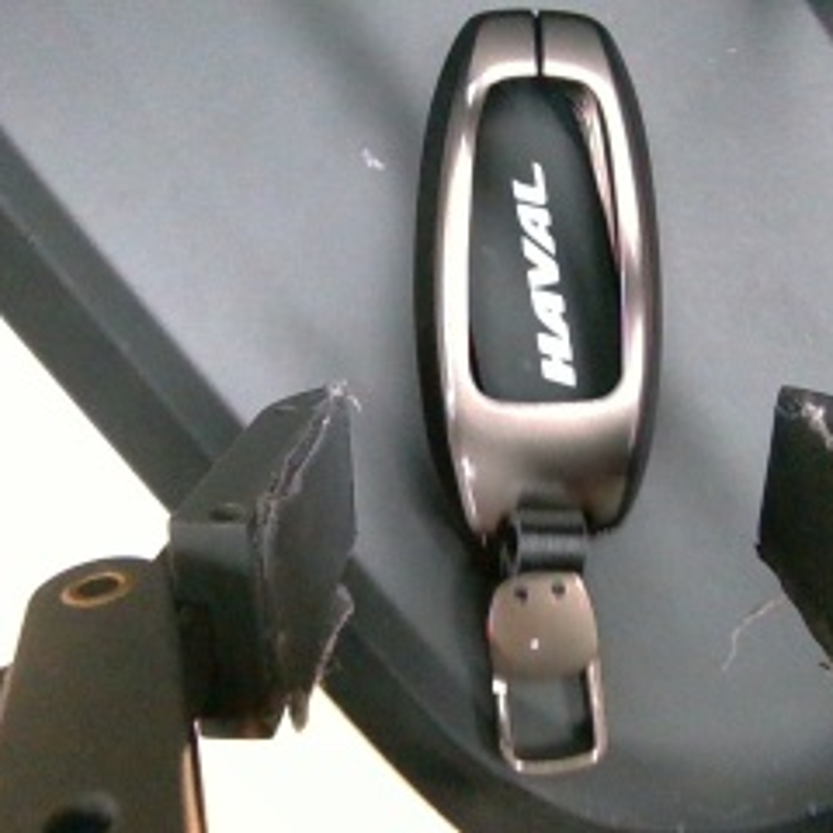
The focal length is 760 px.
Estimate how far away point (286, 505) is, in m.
0.08
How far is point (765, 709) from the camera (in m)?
0.15
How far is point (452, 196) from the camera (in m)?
0.12
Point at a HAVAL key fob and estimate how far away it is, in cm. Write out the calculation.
Location: (539, 234)
Endpoints: (425, 392), (654, 392)
Apparent size = 654 − 425 = 229 px
Real size ≈ 3.8 cm
Distance = focal length × real size ÷ apparent size = 760 × 3.8 ÷ 229 = 12.6 cm
